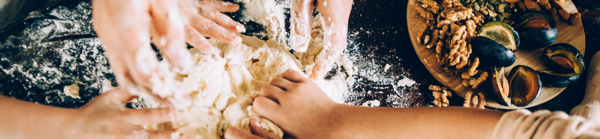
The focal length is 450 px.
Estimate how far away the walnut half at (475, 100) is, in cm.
50.6
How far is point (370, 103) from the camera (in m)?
0.510
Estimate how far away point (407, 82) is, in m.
0.521
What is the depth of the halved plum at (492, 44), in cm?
49.1
